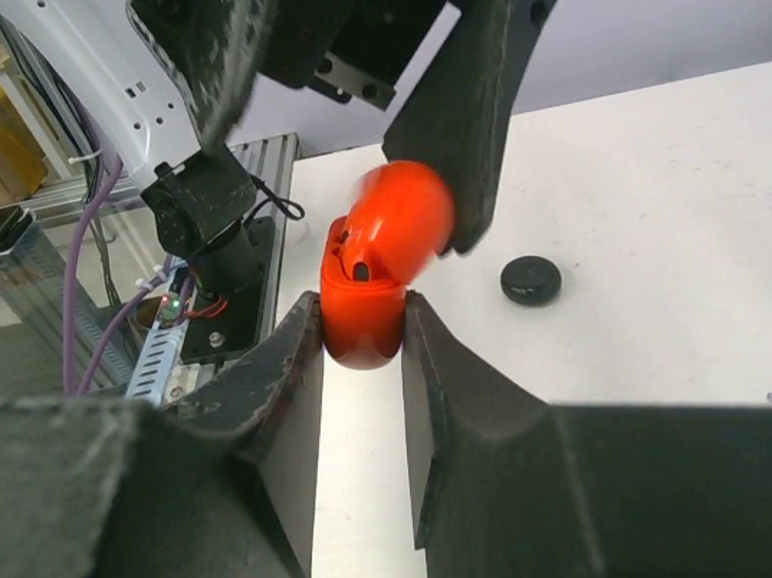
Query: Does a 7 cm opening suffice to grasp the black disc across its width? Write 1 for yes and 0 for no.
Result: 1
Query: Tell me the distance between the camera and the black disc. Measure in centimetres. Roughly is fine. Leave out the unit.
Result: 46
